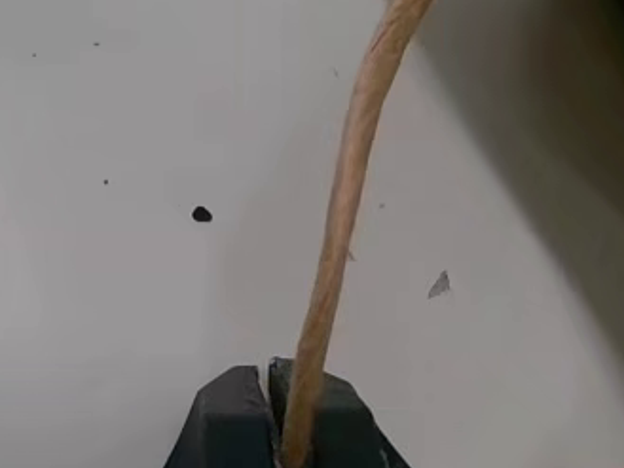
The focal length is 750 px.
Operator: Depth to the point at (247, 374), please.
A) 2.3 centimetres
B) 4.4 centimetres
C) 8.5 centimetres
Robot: C)
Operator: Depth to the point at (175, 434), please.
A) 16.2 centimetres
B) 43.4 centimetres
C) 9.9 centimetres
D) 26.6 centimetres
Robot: C)
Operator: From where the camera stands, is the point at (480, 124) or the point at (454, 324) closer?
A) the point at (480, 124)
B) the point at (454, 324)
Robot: B)
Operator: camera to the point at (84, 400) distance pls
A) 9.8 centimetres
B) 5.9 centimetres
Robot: A)
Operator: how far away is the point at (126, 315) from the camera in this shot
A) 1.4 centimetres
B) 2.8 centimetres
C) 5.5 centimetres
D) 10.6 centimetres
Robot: D)
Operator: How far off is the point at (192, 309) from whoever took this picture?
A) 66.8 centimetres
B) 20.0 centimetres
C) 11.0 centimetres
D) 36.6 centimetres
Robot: C)
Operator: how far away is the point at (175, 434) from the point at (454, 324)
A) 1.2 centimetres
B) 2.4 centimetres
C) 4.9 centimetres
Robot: C)
